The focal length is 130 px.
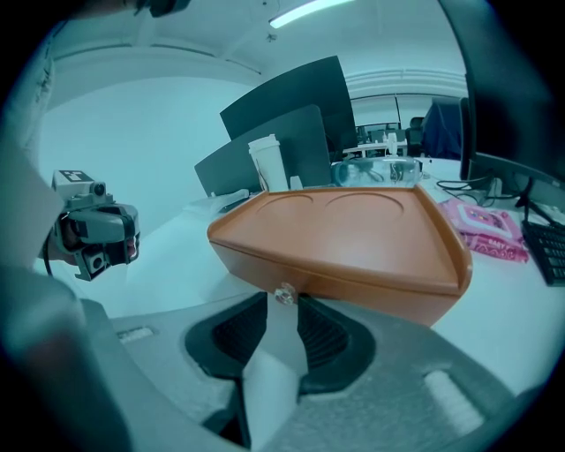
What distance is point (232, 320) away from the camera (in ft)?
0.200

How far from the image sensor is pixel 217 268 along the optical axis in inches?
8.49

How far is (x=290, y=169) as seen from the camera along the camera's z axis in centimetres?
43.7

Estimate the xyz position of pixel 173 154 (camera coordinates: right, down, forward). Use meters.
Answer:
(-1.127, -0.728, 1.030)

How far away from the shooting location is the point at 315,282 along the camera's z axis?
103mm

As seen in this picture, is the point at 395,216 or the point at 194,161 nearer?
the point at 395,216

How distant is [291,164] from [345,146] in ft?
0.826

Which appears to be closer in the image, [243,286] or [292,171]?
[243,286]

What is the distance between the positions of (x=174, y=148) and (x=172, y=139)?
0.099 metres

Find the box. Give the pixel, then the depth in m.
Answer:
(354, 229), 0.107 m

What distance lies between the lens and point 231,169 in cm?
57.7

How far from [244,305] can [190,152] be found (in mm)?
1713

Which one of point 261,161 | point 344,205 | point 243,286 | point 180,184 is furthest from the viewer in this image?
point 180,184

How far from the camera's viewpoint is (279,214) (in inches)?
6.49

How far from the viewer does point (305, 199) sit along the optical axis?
0.186 m

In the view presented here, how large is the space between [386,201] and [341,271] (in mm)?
100

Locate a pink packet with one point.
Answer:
(491, 224)

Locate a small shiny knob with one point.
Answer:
(285,293)

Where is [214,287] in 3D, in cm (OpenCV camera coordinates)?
(-10.5, 9.4, 17.9)

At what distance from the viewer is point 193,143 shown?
117.1cm
